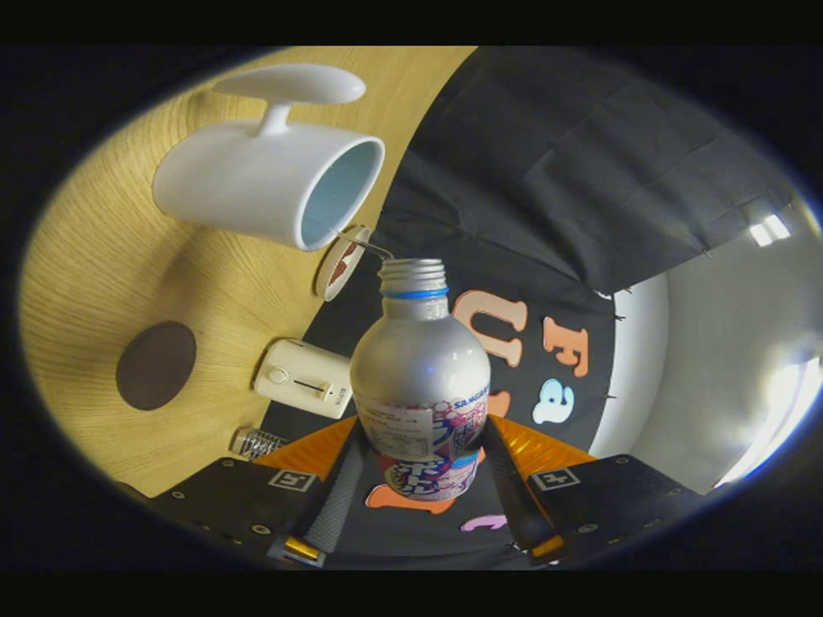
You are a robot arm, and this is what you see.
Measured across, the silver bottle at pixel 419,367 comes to 6 cm.
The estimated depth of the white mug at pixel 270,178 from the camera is 7 cm.
